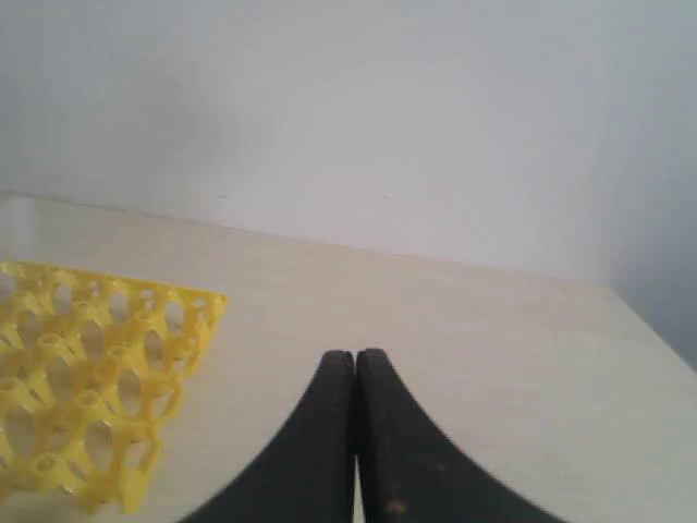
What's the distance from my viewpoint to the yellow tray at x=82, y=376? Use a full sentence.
Judging by eye, the yellow tray at x=82, y=376 is 360 millimeters from the camera.
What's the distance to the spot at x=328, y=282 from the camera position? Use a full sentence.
The camera depth at the spot at x=328, y=282 is 611 millimeters.
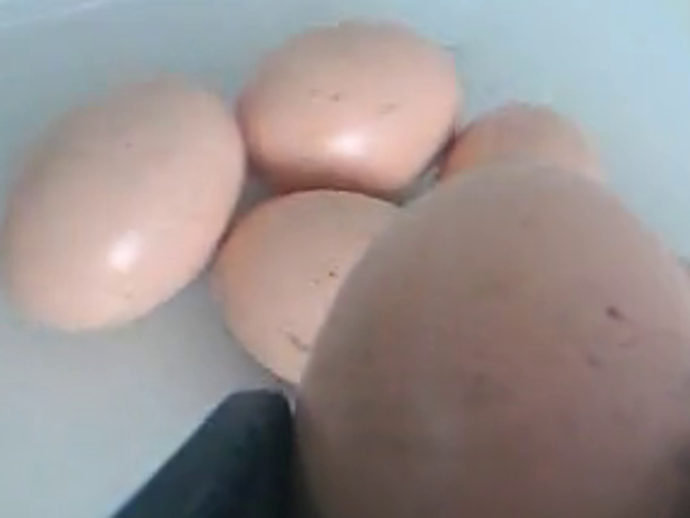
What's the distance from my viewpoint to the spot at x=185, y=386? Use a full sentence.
Judging by eye, the spot at x=185, y=386 is 274 millimeters from the camera.
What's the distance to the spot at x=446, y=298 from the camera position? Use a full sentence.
The camera depth at the spot at x=446, y=298 is 104 millimeters.
